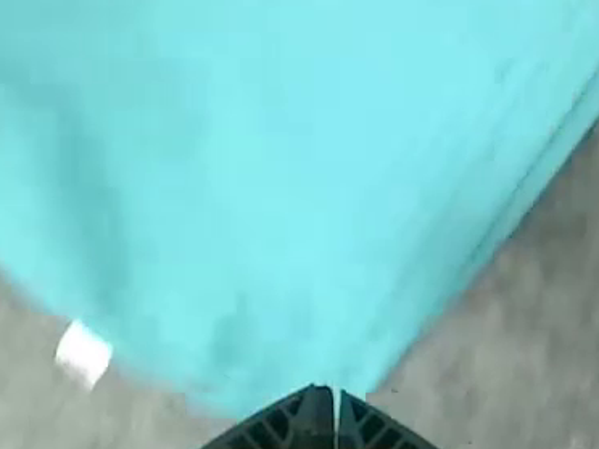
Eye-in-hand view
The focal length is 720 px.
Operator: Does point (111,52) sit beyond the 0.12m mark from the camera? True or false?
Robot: True
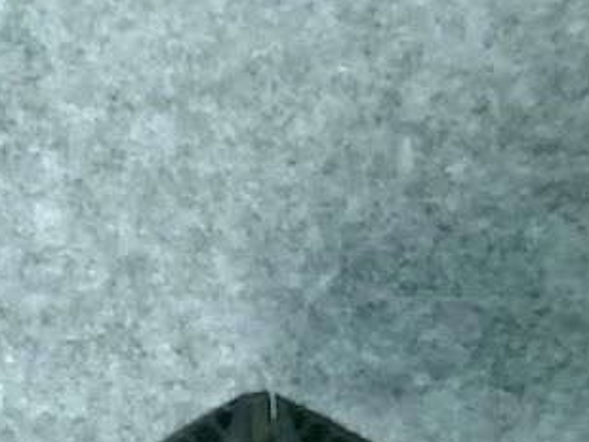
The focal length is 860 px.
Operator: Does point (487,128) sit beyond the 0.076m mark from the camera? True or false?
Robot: True
